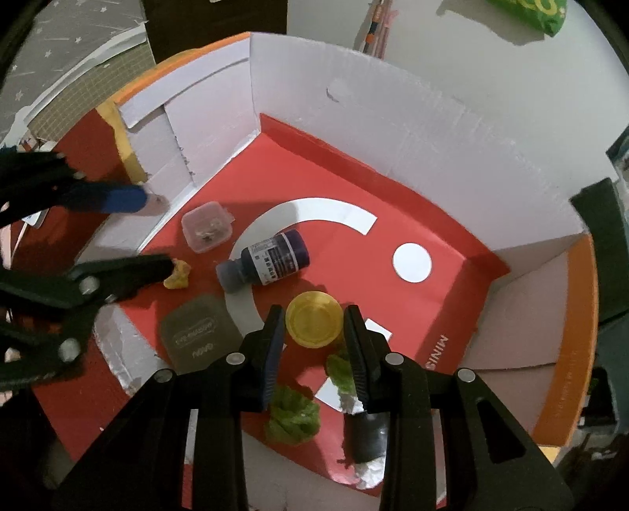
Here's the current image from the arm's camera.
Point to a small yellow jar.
313,322

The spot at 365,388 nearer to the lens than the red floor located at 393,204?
yes

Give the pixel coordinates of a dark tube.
368,436

